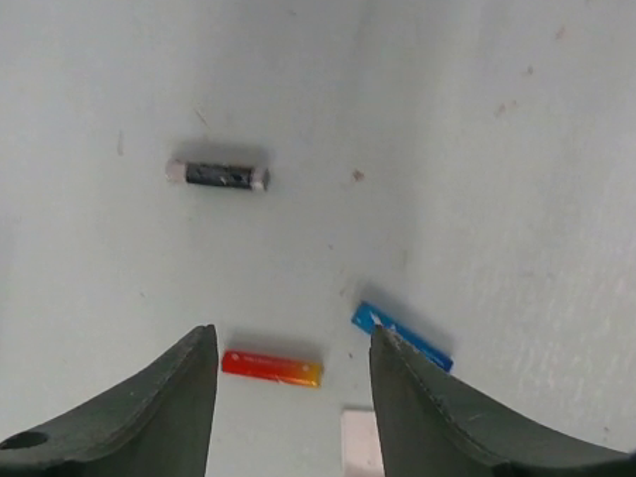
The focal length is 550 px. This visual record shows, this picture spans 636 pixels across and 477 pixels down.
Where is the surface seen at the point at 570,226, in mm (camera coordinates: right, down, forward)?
(92, -4, 205)

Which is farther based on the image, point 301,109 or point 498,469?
point 301,109

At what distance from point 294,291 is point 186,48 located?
10.9 cm

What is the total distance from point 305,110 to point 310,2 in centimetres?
4.0

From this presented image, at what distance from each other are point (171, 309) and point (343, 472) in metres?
0.104

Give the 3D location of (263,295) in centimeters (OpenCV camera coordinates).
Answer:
(-2.4, 2.5, 23.4)

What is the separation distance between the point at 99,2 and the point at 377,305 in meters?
0.173

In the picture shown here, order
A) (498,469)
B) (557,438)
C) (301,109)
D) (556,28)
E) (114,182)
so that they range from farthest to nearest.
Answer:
(114,182), (301,109), (556,28), (557,438), (498,469)

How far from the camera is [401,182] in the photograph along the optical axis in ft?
0.710

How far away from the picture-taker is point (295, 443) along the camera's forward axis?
0.238 meters

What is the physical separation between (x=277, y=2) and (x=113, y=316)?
15.4 centimetres

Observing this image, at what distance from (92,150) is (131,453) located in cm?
20.1

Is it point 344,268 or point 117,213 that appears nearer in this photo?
point 344,268

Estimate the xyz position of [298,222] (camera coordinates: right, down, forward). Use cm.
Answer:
(-0.8, -0.6, 22.7)

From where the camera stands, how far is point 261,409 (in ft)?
0.787

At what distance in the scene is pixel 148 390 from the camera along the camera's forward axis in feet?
0.310

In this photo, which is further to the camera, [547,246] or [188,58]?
[188,58]

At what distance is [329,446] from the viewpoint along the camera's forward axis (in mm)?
235

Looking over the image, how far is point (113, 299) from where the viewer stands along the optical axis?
25.1 centimetres

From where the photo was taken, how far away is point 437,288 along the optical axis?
0.217m

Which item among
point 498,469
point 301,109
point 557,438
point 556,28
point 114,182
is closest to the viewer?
point 498,469

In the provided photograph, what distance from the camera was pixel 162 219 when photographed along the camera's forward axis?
0.241 meters

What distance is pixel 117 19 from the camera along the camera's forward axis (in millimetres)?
235
